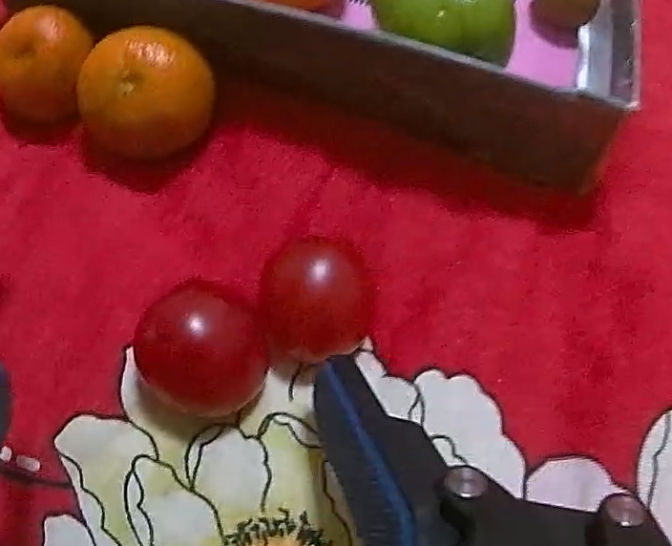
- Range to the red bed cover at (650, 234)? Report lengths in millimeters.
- The camera is 155 millimeters from the red bed cover at (650, 234).
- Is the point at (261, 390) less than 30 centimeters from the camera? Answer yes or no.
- yes
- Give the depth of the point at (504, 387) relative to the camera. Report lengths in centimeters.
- The depth is 13.9 centimeters.
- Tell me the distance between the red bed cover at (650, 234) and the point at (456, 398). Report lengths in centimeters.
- 7.7 centimeters
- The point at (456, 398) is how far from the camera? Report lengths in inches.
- The depth is 5.4 inches.
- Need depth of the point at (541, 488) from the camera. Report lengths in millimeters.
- About 126 millimeters.
